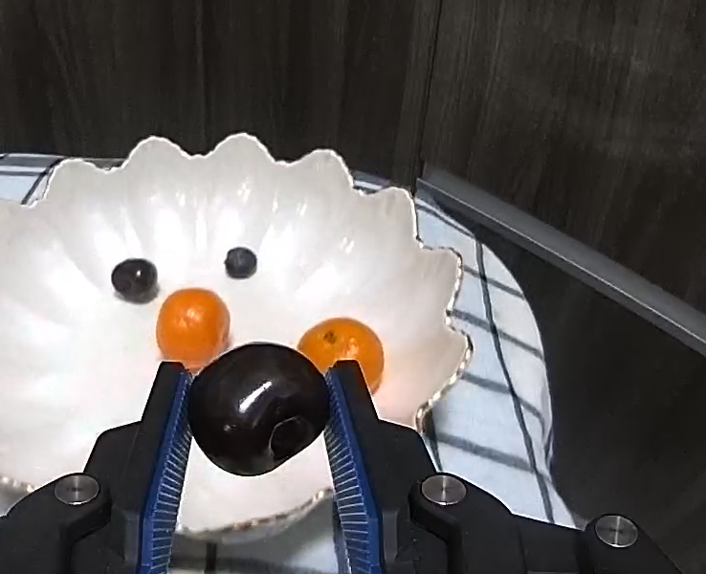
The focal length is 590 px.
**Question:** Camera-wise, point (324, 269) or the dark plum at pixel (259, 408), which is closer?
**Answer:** The dark plum at pixel (259, 408)

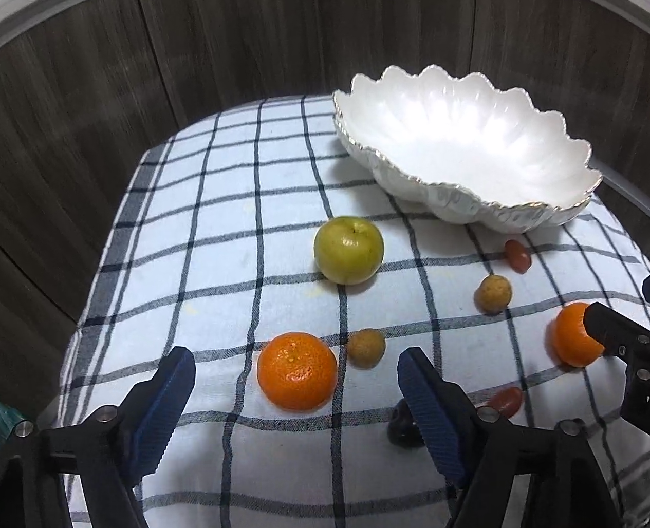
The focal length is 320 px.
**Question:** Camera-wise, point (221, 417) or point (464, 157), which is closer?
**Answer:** Point (221, 417)

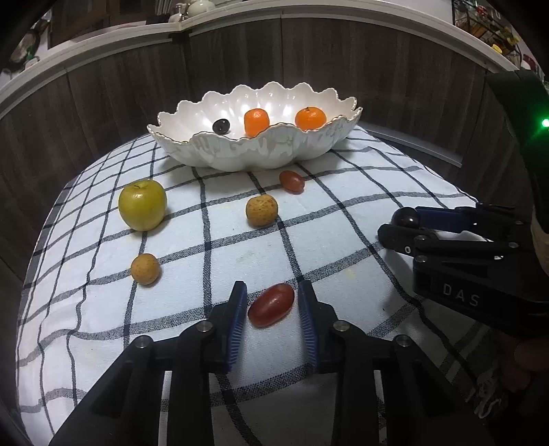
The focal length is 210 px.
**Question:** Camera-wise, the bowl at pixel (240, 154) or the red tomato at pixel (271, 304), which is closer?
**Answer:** The red tomato

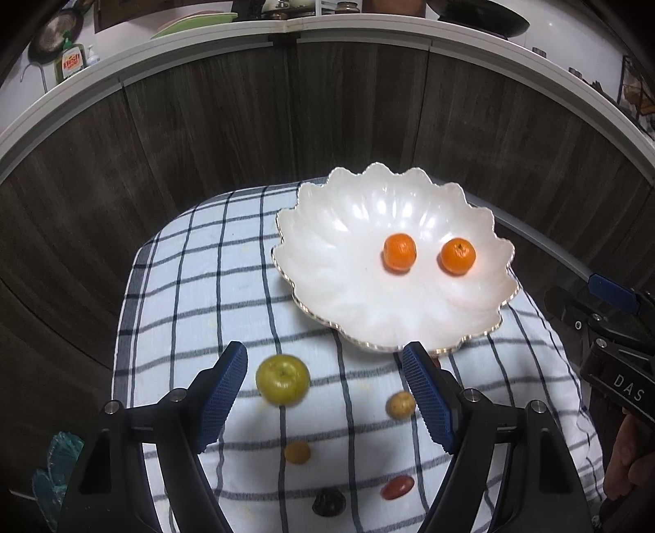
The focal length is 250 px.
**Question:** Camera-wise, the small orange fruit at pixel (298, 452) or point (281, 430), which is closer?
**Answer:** The small orange fruit at pixel (298, 452)

